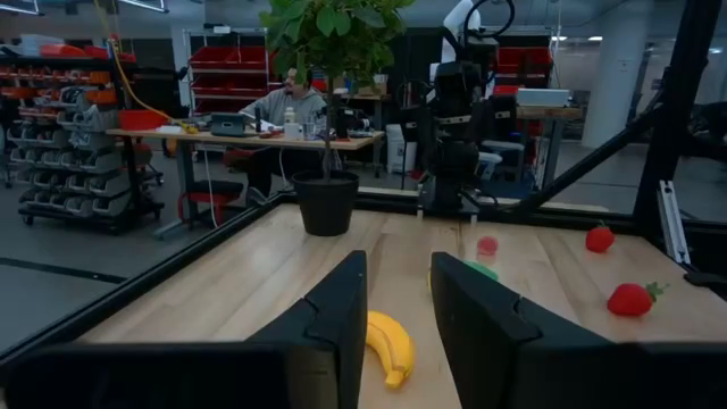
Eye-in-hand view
Q1. Is the banana seen at column 390, row 341 narrow enough to fit between fingers that open to 0.7 in? Format: JSON
A1. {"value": false}

Q2. Which side of the image would the banana seen at column 390, row 341 move toward on its way to the red strawberry seen at column 632, row 300, the left or the right? Format: JSON
A2. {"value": "right"}

